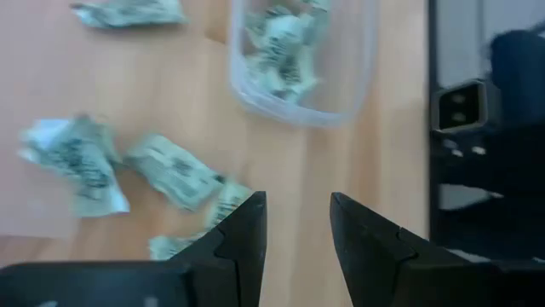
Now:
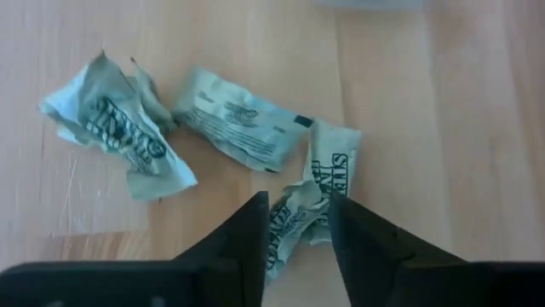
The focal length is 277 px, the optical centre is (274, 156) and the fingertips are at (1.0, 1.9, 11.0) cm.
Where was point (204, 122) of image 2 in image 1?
[153, 166]
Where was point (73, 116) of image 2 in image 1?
[46, 147]
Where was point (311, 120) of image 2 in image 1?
[225, 180]
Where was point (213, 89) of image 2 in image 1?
[165, 146]
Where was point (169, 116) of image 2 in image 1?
[120, 160]
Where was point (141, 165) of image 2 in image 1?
[86, 191]
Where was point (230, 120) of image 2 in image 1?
[173, 168]
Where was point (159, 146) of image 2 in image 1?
[106, 179]
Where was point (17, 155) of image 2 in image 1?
out of view
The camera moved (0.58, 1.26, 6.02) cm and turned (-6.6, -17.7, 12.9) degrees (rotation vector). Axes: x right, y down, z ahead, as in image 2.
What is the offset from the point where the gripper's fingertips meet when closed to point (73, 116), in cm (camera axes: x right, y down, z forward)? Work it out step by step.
Same point in image 1: (46, 147)
Lens distortion: small
With the camera's turn undone = (46, 147) rotated by (6.6, 17.7, -12.9) degrees = (163, 153)
Disparity in x = 163 - 73 = 90 px
Pixels from centre = 163 - 274 = -111 px
Depth = (focal length * move right - pixels from centre * move ahead) / disparity = (277 * 0.58 - (-111) * 6.02) / 90 = (160.66 - (-668.22)) / 90 = 828.88 / 90 = 9.2 cm
Right of the camera = (x - centre x) * depth / focal length = (73 - 274) * 9.2 / 277 = -6.7 cm
Down from the camera = (y - centre y) * depth / focal length = (116 - 156) * 9.2 / 277 = -1.3 cm
From the fingertips = (right, down, depth) - fingertips = (-6.7, -1.3, 9.2) - (1.0, 1.9, 11.0) = (-7.7, -3.2, -1.8) cm
Would closing now pinch that exact spot? no
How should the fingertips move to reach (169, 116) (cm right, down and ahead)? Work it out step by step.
Same point in image 1: (120, 160)
Lens distortion: small
With the camera's turn undone = (120, 160) rotated by (6.6, 17.7, -12.9) degrees = (219, 151)
Disparity in x = 219 - 169 = 50 px
Pixels from centre = 219 - 274 = -55 px
Depth = (focal length * move right - pixels from centre * move ahead) / disparity = (277 * 0.58 - (-55) * 6.02) / 50 = (160.66 - (-331.1)) / 50 = 491.76 / 50 = 9.8 cm
Right of the camera = (x - centre x) * depth / focal length = (169 - 274) * 9.8 / 277 = -3.7 cm
Down from the camera = (y - centre y) * depth / focal length = (116 - 156) * 9.8 / 277 = -1.4 cm
From the fingertips = (right, down, depth) - fingertips = (-3.7, -1.4, 9.8) - (1.0, 1.9, 11.0) = (-4.7, -3.3, -1.2) cm
Would closing now pinch that exact spot? no
